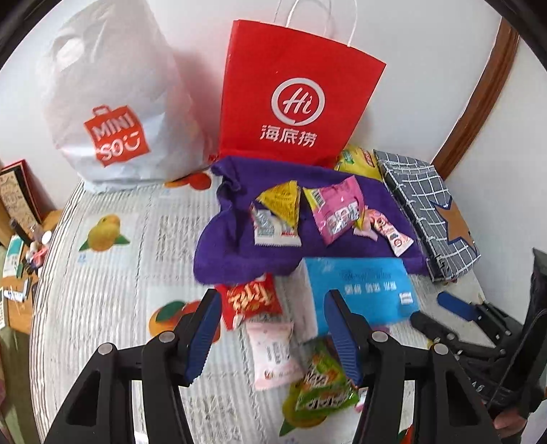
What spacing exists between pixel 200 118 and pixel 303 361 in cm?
44.4

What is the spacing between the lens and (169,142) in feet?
0.918

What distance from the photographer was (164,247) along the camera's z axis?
265 mm

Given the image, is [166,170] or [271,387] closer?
[271,387]

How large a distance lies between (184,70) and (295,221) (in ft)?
1.101

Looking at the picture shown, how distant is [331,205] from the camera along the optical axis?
0.328m

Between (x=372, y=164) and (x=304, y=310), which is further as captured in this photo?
(x=372, y=164)

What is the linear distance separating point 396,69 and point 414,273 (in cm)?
44.2

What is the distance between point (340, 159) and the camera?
0.433 meters

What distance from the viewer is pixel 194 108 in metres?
0.318

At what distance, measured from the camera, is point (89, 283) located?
201 mm

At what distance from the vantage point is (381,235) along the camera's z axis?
0.360m

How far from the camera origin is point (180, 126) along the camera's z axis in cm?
28.0

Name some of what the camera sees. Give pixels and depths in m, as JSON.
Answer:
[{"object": "blue pack", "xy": [363, 294], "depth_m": 0.217}, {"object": "red paper bag", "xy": [298, 96], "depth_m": 0.298}, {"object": "purple cloth", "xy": [233, 240], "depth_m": 0.273}, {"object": "white plastic bag", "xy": [110, 96], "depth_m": 0.182}, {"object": "fruit-print table cover", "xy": [114, 276], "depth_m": 0.220}]

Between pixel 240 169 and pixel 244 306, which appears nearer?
pixel 244 306

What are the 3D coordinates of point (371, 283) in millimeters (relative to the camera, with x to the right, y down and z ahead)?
(112, 69, 227)

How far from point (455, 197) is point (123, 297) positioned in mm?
873

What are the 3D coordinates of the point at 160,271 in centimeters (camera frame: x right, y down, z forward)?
(-13.9, 5.9, 24.2)
